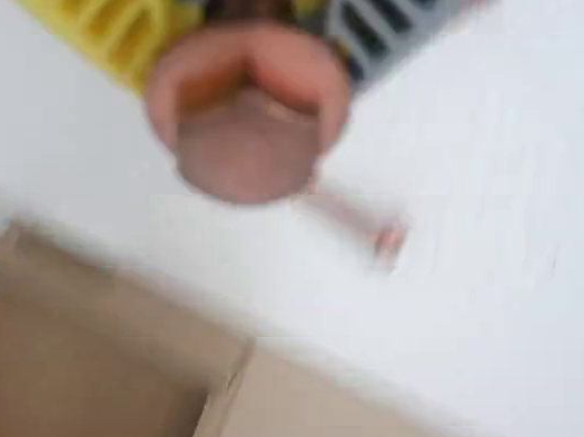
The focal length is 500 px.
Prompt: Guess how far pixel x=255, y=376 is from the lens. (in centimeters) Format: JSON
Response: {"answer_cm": 37.1}

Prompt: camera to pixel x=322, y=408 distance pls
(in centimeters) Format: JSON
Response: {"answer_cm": 36.0}

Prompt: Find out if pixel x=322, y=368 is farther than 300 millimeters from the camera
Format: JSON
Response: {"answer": true}

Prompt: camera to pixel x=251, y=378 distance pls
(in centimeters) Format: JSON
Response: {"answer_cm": 37.0}

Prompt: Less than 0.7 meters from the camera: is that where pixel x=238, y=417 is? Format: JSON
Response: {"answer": true}

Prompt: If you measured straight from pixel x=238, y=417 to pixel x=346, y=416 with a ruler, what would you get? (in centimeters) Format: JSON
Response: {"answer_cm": 7.7}

